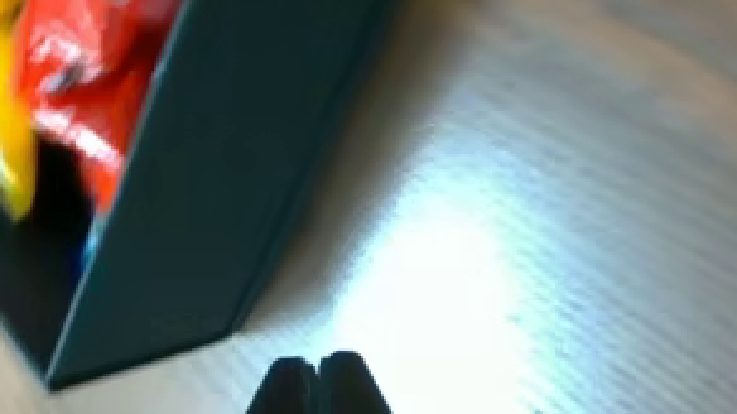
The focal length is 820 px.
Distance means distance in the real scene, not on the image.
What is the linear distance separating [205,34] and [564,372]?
135 mm

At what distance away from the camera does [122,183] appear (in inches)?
8.68

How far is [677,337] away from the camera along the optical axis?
0.719 ft

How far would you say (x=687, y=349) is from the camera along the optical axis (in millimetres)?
218

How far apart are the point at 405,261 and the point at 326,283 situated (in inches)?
1.32

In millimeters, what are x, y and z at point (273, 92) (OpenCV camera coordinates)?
(-29, -35, 245)

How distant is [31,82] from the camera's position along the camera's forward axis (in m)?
0.268

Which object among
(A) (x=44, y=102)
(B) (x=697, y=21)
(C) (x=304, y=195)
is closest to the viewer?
(B) (x=697, y=21)

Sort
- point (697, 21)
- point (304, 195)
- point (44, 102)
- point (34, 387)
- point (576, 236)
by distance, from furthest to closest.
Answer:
1. point (34, 387)
2. point (304, 195)
3. point (44, 102)
4. point (576, 236)
5. point (697, 21)

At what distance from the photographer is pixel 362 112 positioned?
10.58 inches

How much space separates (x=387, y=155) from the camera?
10.44 inches

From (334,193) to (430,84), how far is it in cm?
5.2

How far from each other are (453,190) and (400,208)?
0.020 metres

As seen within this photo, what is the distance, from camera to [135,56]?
10.48 inches

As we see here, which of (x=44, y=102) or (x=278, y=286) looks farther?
(x=278, y=286)

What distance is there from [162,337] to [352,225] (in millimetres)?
75

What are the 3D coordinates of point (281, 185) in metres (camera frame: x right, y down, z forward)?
(-0.030, -0.008, 0.277)

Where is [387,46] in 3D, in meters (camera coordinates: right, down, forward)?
(0.006, -0.052, 0.261)

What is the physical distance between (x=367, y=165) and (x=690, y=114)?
3.99 inches

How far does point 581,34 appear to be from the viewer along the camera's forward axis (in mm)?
224

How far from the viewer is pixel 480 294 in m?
0.251

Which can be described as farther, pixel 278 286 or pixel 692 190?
pixel 278 286
